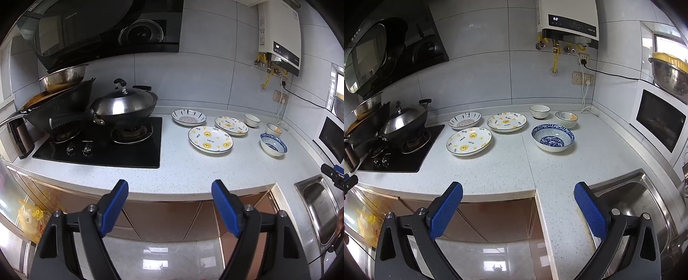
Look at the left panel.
distance from camera to the striped plate at (188,117)	30.0 in.
distance from camera to the white bowl at (252,120)	27.3 in.
distance from camera to the surface at (222,76)	26.4 in.
distance from camera to the black gas hob at (103,144)	20.2 in.
